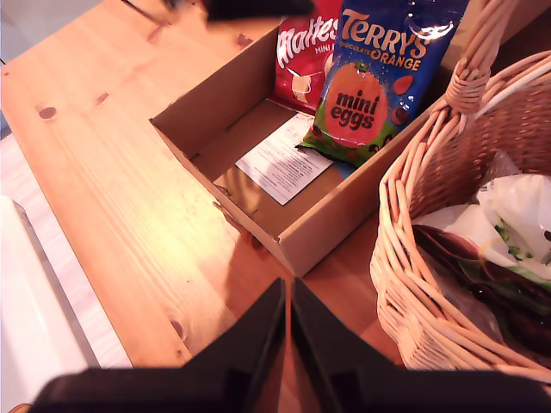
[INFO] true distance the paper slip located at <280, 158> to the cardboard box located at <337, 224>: 12.0 cm
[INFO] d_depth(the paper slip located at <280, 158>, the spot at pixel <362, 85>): 5.3 cm
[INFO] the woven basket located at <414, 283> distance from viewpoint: 17.6 cm
